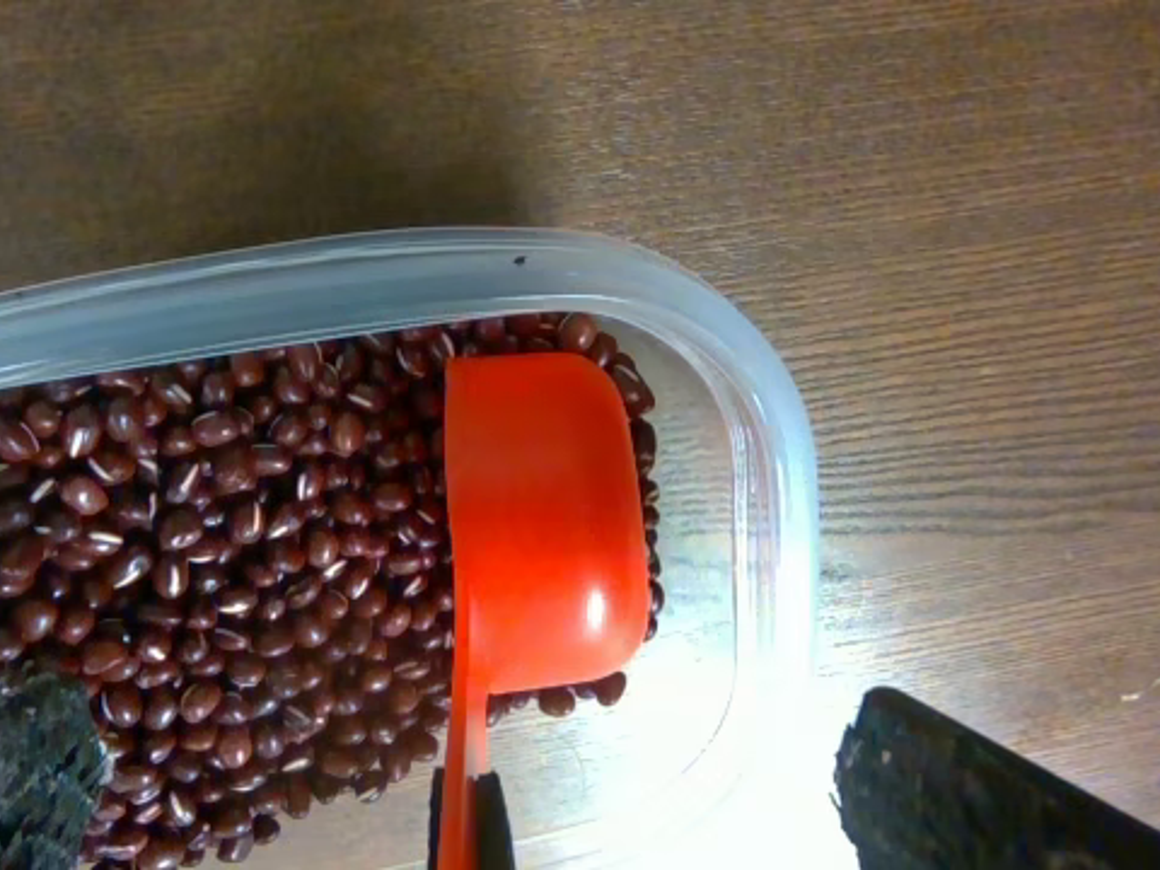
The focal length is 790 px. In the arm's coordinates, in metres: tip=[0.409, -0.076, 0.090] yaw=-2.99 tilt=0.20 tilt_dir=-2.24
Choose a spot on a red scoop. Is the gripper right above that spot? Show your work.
Red scoop: pixel (547, 532)
Where the gripper would land: (438, 541)
Error right in the picture: about 0.015 m
Error up in the picture: about 0.011 m
Picture right, in the arm's axes = (cos(yaw), sin(yaw)) = (cos(-2.99), sin(-2.99)) = (-0.989, -0.151)
Picture up, in the arm's axes = (-sin(yaw), cos(yaw)) = (0.151, -0.989)
Move = error right * picture right + error up * picture up = 0.015 * (-0.989, -0.151) + 0.011 * (0.151, -0.989) = (-0.013, -0.013) m
Target = tip + move = (0.409, -0.076) + (-0.013, -0.013) = (0.396, -0.089) m
Length of the move = sqrt((-0.013)^2 + (-0.013)^2) = 0.018 m
Lined up (within 0.02 m)? 0.018 < 0.02, so yes
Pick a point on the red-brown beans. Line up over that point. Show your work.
Red-brown beans: pixel (199, 583)
Where the gripper would land: (438, 541)
Error right in the picture: about -0.042 m
Error up in the picture: about -0.003 m
Picture right, in the arm's axes = (cos(yaw), sin(yaw)) = (cos(-2.99), sin(-2.99)) = (-0.989, -0.151)
Picture up, in the arm's axes = (-sin(yaw), cos(yaw)) = (0.151, -0.989)
Move = error right * picture right + error up * picture up = -0.042 * (-0.989, -0.151) + (-0.003) * (0.151, -0.989) = (0.041, 0.009) m
Target = tip + move = (0.409, -0.076) + (0.041, 0.009) = (0.450, -0.067) m
Length of the move = sqrt(0.041^2 + 0.009^2) = 0.042 m
Lined up already (within 0.02 m)? 0.042 >= 0.02, so no
